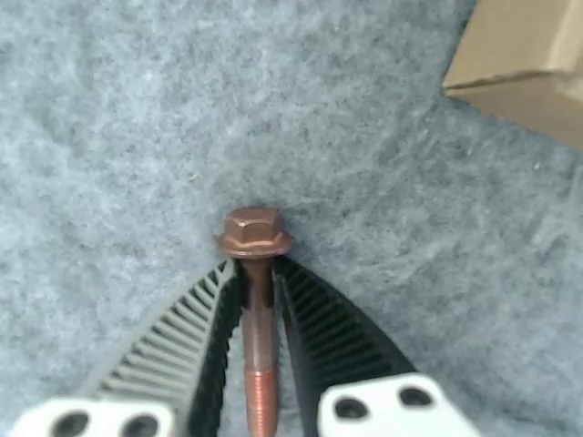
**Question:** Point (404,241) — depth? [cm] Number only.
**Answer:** 12.3

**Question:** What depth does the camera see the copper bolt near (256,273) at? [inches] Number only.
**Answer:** 4.4

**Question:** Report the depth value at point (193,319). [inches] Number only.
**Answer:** 3.8

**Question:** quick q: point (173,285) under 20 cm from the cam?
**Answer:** Yes.

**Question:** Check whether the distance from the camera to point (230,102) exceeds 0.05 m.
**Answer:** Yes.

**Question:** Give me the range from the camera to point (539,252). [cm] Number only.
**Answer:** 12.6

